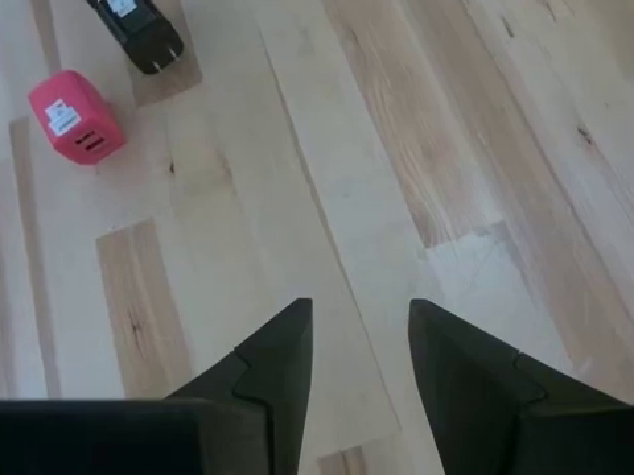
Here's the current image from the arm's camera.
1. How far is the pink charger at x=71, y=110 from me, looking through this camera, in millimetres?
About 239 millimetres.
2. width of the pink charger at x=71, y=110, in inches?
I'd estimate 1.5 inches.
